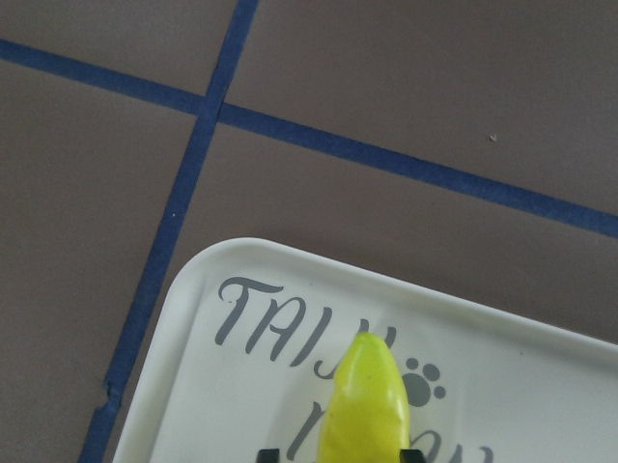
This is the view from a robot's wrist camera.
lens-to-point [134, 380] distance - 0.194 metres
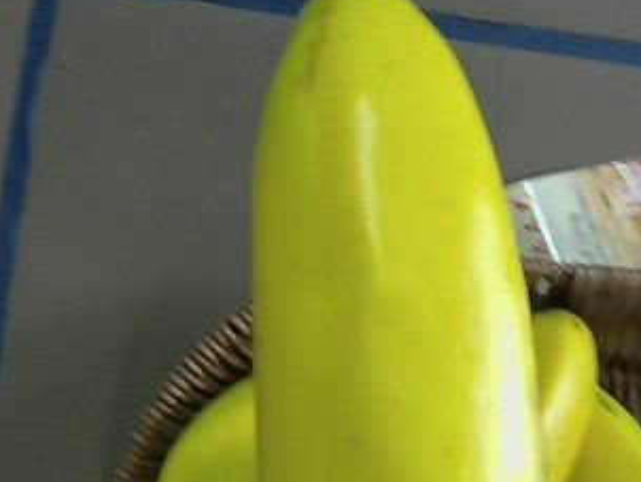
lens-to-point [1, 315] distance - 0.372 metres
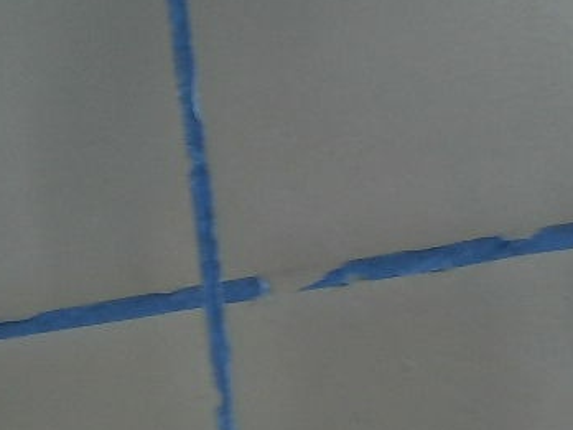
lens-to-point [361, 379] distance - 0.310 metres
